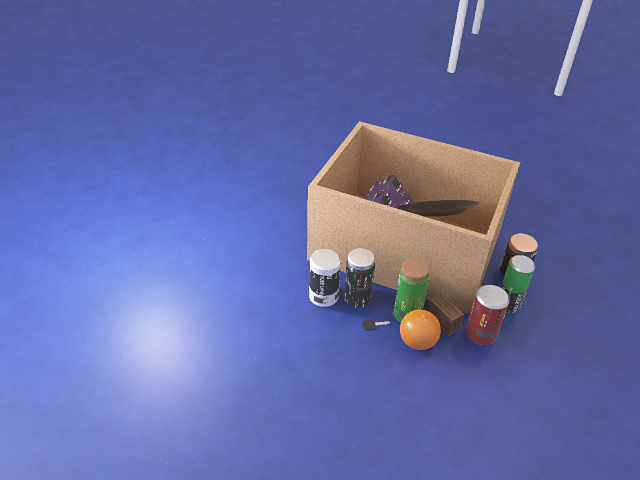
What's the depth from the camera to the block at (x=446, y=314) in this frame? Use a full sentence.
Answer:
The estimated depth of the block at (x=446, y=314) from the camera is 126 cm.
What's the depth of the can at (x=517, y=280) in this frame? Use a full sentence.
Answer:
The estimated depth of the can at (x=517, y=280) from the camera is 127 cm.
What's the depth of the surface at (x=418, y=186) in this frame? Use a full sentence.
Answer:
The estimated depth of the surface at (x=418, y=186) from the camera is 153 cm.
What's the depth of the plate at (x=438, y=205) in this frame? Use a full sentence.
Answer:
The estimated depth of the plate at (x=438, y=205) from the camera is 147 cm.
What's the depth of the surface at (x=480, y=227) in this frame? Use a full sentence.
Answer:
The estimated depth of the surface at (x=480, y=227) from the camera is 153 cm.
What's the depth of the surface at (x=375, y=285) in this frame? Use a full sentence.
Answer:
The estimated depth of the surface at (x=375, y=285) from the camera is 139 cm.
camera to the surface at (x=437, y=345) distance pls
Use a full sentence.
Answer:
In this image, the depth of the surface at (x=437, y=345) is roughly 127 cm.
